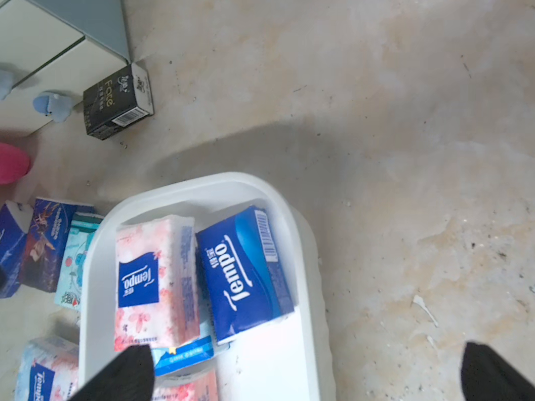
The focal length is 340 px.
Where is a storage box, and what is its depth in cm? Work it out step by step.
Location: (118, 103)
Endpoints: (84, 119), (149, 84)
Size in pixels = √((149 − 84)² + (119 − 84)²) = 74 px
Real size ≈ 7.0 cm
Distance = focal length × real size / size in pixels = 340 × 7.0 / 74 = 32.2 cm
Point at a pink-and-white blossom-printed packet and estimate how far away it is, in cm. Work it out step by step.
Location: (158, 322)
Endpoints: (116, 285), (196, 280)
Size in pixels = √((196 − 116)² + (285 − 280)²) = 80 px
Real size ≈ 5.2 cm
Distance = focal length × real size / size in pixels = 340 × 5.2 / 80 = 22.1 cm
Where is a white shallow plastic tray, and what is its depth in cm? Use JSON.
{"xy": [277, 385], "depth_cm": 23.8}
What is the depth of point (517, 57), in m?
0.225
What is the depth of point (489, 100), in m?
0.227
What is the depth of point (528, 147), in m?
0.214
